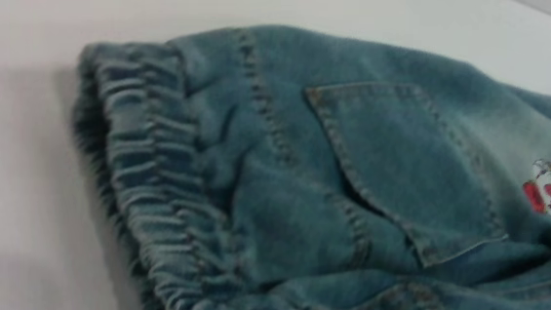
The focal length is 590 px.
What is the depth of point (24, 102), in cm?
22.8
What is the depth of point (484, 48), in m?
0.497
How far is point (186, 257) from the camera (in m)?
0.216
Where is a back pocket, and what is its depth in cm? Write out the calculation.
Location: (404, 160)
Endpoints: (344, 85), (474, 247)
Apparent span = √((474 − 344)² + (247 − 85)²) = 208 px
Actual span ≈ 11.5 cm
Distance = focal length × actual span ÷ apparent span = 590 × 11.5 ÷ 208 = 32.6 cm
